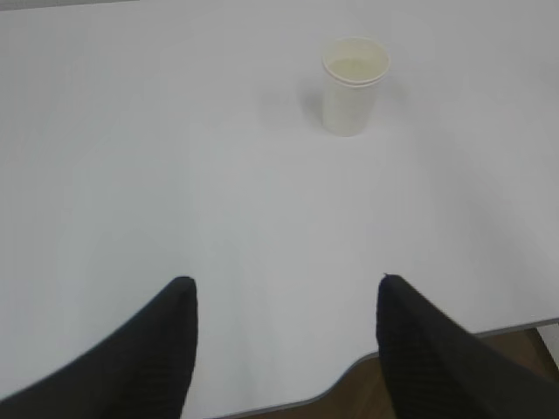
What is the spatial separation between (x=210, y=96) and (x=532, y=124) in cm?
38.6

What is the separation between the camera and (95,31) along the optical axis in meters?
0.61

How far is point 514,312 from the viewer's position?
37.3cm

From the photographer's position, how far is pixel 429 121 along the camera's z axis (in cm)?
51.2

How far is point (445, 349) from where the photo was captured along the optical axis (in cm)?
8.5

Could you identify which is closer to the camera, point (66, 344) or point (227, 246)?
point (66, 344)

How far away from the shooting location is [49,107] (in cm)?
51.4

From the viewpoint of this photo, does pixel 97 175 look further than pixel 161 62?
No

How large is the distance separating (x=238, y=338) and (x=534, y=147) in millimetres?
388

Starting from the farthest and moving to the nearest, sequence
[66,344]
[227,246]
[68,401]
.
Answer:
1. [227,246]
2. [66,344]
3. [68,401]

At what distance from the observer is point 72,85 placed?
0.54m

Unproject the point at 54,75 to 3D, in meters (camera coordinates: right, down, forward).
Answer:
(-0.285, -0.152, 0.549)

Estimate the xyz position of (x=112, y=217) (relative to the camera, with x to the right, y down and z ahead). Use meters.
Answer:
(-0.165, 0.022, 0.425)

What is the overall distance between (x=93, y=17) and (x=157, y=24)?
3.75 inches

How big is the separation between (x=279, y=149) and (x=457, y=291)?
0.23m

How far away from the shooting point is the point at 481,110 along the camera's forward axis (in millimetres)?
524

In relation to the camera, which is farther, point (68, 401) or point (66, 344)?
point (66, 344)

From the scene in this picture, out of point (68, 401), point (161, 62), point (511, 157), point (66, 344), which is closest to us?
point (68, 401)

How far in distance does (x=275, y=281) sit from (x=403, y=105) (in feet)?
0.92

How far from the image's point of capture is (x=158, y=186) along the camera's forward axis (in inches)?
17.63

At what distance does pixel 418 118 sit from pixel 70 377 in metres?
0.50

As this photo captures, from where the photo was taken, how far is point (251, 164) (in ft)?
1.53

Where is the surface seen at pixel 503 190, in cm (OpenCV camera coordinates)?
(23.4, -0.5, 45.2)
